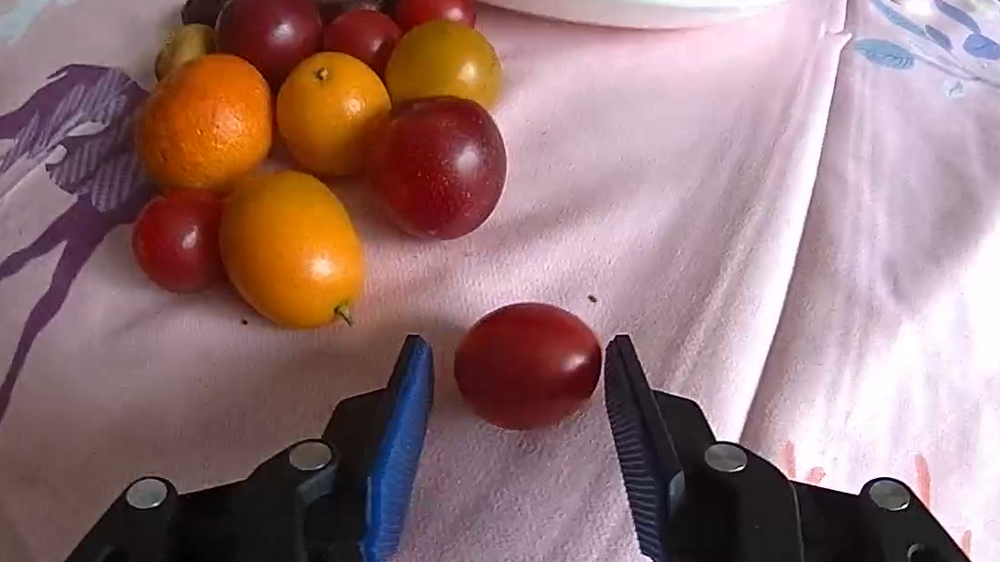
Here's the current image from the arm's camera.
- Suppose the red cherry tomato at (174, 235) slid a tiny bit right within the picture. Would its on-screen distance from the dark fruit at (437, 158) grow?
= no
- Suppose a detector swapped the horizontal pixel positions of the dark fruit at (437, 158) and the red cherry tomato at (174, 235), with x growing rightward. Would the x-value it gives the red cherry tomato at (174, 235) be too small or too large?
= too large
